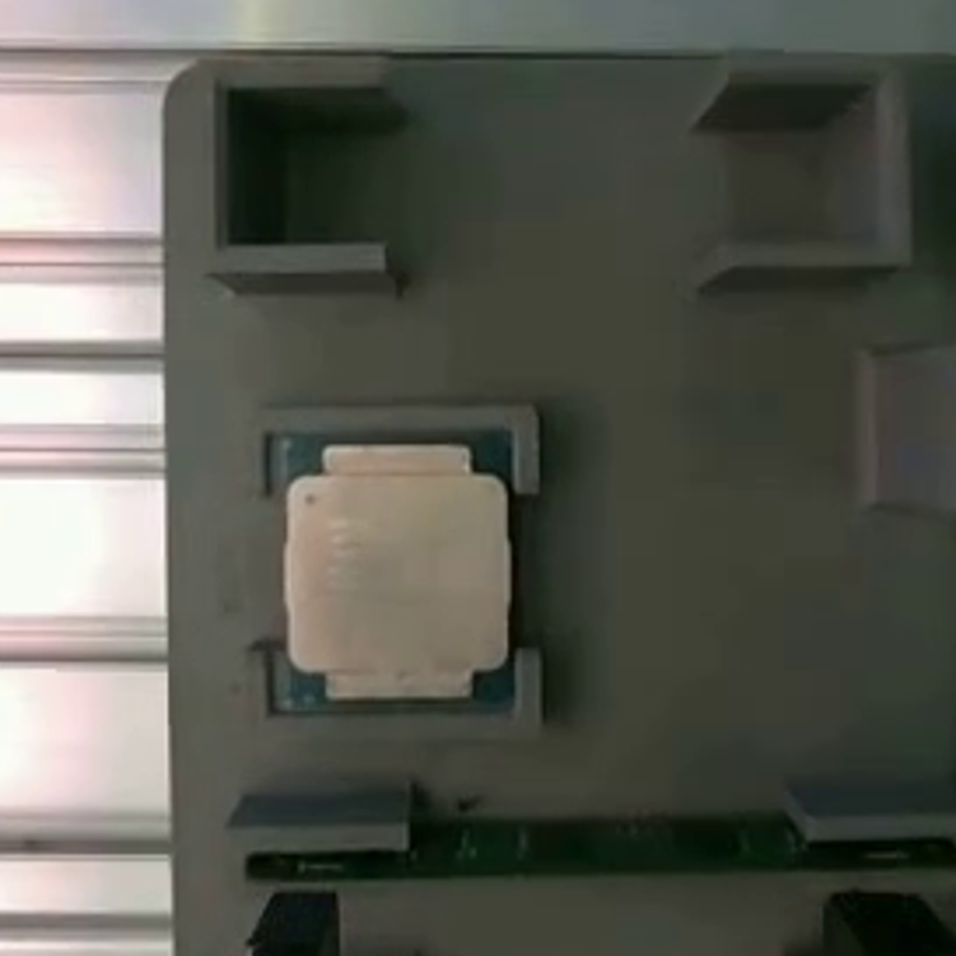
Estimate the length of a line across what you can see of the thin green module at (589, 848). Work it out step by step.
Physical span: about 13.1 cm
Opposite edges: (257, 853), (946, 843)
Apparent span = sqrt((946 - 257)^2 + (853 - 843)^2) = 689 px
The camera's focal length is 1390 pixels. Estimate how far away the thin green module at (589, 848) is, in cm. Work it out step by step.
Distance = focal length * physical span / apparent span = 1390 * 13.1 / 689 = 26.4 cm
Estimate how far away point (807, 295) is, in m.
0.283
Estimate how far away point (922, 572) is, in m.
0.284
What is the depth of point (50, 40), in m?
0.287
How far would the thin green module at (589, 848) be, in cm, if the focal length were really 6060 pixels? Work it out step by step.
Distance = focal length * physical span / apparent span = 6060 * 13.1 / 689 = 115.2 cm
